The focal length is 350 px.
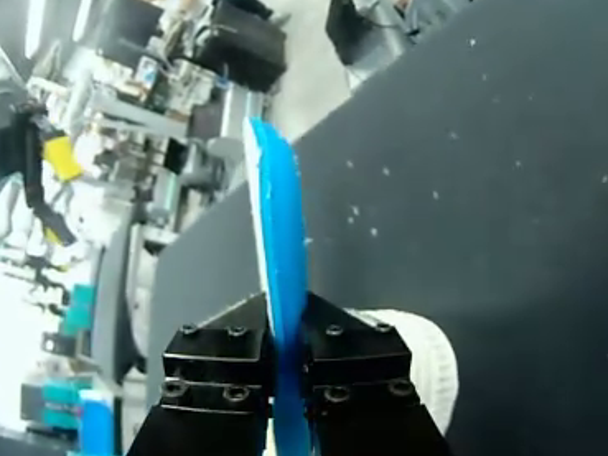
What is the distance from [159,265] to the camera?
0.669 m

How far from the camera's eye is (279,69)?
2034 millimetres

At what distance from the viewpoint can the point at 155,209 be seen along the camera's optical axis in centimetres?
308.0

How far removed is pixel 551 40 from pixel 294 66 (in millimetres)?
2033

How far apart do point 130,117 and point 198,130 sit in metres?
0.479

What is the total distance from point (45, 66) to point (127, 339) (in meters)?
4.718

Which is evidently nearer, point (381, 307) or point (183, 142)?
point (381, 307)

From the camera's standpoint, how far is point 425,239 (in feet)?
0.623

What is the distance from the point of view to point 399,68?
231 mm

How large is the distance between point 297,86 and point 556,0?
6.170 feet

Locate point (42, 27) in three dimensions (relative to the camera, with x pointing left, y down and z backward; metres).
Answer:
(3.593, -2.585, -3.140)

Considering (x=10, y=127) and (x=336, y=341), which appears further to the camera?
(x=10, y=127)

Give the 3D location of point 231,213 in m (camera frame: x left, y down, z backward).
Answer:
(0.088, -0.017, -0.419)

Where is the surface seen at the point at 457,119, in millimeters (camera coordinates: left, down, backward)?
(-91, -61, -184)

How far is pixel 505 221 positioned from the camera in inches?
5.98

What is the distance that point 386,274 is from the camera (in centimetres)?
20.8

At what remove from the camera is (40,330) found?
3307 millimetres

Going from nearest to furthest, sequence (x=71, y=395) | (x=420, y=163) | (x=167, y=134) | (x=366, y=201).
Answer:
1. (x=420, y=163)
2. (x=366, y=201)
3. (x=71, y=395)
4. (x=167, y=134)

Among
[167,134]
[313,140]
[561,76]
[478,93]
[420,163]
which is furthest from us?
[167,134]

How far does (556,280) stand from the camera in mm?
124

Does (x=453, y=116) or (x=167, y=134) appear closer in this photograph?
(x=453, y=116)

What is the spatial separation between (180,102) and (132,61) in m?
0.474
